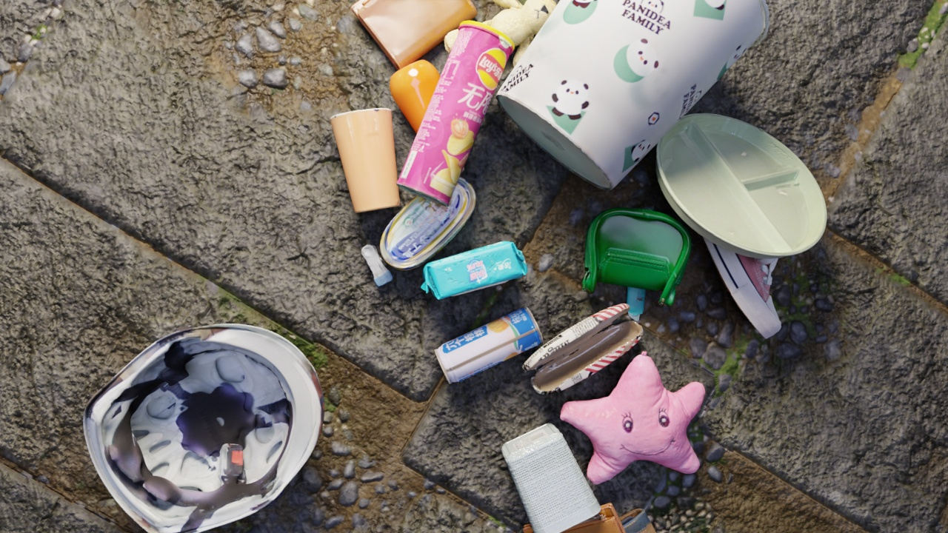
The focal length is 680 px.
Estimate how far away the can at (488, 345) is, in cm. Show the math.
Endpoints: (440, 367), (537, 323)
Actual span ~ 13.8 cm
Span in the image = sqrt((537 - 440)**2 + (367 - 323)**2) = 107 px
Depth = focal length * actual span / span in the image = 680 * 13.8 / 107 = 87.7 cm
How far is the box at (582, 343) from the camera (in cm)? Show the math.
Endpoints: (531, 385), (639, 323)
Actual span ~ 16.2 cm
Span in the image = sqrt((639 - 531)**2 + (385 - 323)**2) = 125 px
Depth = focal length * actual span / span in the image = 680 * 16.2 / 125 = 88.1 cm
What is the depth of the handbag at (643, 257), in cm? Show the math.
Endpoints: (584, 255), (689, 255)
Actual span ~ 13.6 cm
Span in the image = 689 - 584 = 105 px
Depth = focal length * actual span / span in the image = 680 * 13.6 / 105 = 88.1 cm
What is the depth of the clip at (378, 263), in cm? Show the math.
Endpoints: (366, 244), (386, 284)
Actual span ~ 5.8 cm
Span in the image = sqrt((386 - 366)**2 + (284 - 244)**2) = 45 px
Depth = focal length * actual span / span in the image = 680 * 5.8 / 45 = 87.6 cm
